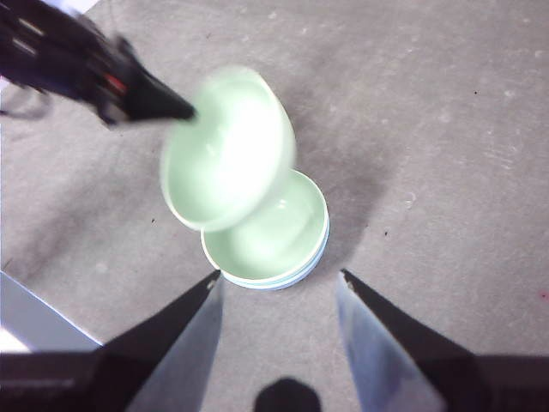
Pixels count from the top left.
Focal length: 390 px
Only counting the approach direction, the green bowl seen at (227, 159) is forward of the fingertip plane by 25.9 cm.
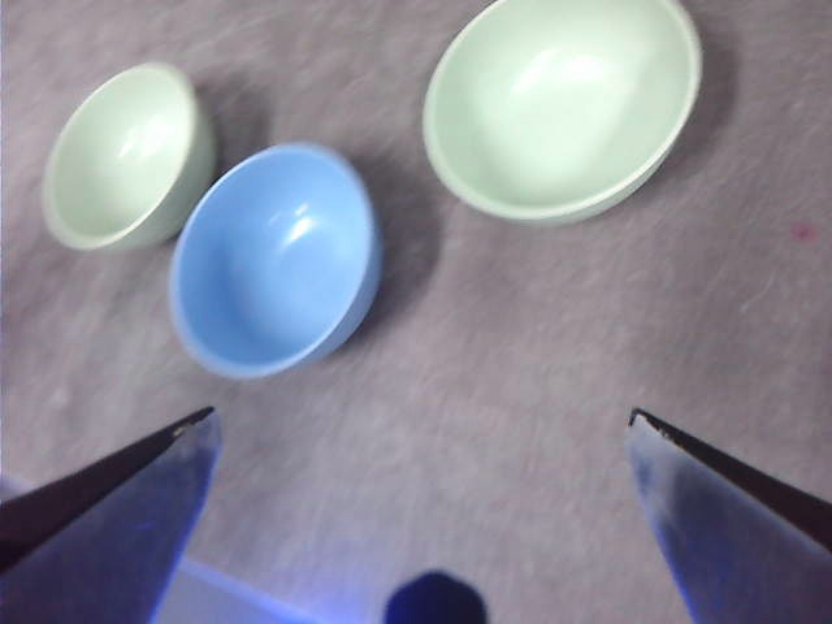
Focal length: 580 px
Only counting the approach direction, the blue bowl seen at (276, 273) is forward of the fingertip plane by 26.1 cm.
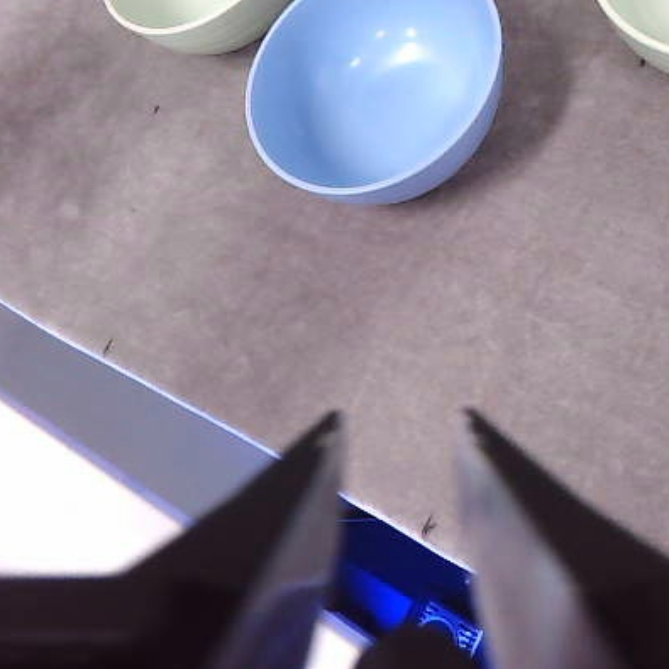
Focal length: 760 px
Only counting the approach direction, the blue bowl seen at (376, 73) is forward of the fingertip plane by 32.9 cm.
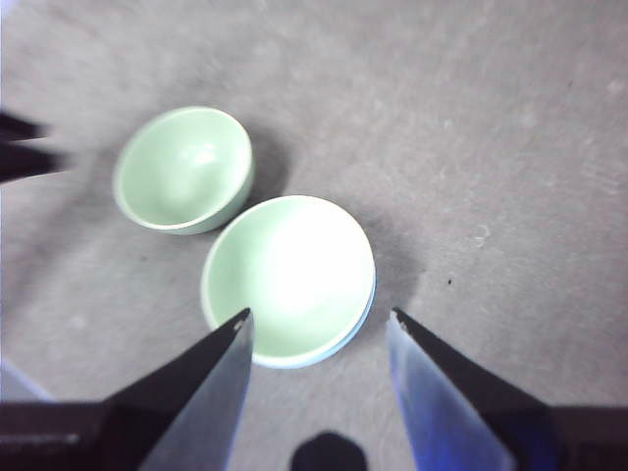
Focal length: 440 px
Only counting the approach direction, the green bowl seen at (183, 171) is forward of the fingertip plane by 35.0 cm.
